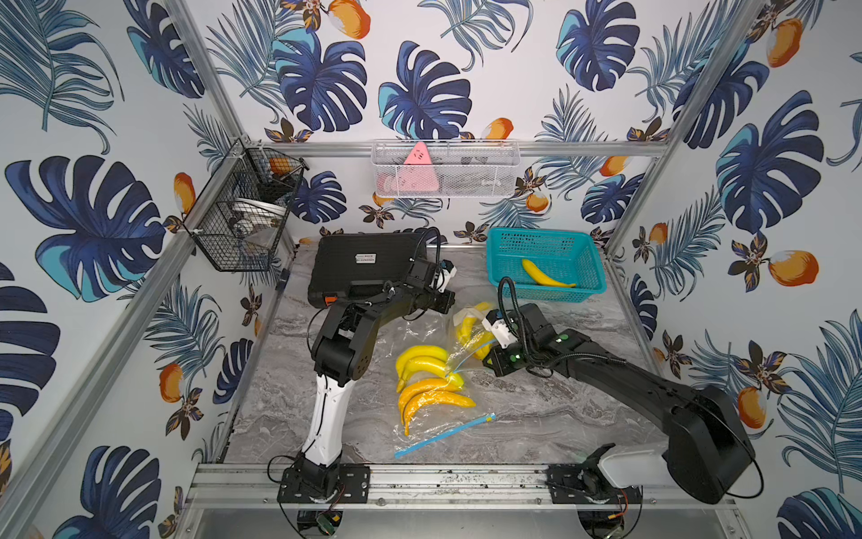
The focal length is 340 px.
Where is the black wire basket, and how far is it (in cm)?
(237, 223), 85.1 cm
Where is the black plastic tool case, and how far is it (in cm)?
(361, 264), 109.2 cm
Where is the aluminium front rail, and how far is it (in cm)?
(392, 485), 77.1 cm
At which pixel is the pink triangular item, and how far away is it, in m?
(417, 170), 0.939 m
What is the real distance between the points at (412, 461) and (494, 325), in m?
0.379
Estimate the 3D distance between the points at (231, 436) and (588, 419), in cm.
90.7
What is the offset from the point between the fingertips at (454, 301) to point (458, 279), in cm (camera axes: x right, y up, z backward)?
2.1, 7.0, -11.6
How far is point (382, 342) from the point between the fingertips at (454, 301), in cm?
25.1
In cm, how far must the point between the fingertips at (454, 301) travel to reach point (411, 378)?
26.7
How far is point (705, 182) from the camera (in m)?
0.801
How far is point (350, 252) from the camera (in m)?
1.133
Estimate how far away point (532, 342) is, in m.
0.664
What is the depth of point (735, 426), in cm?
44.2
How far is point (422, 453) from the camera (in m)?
0.810
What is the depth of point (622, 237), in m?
1.179
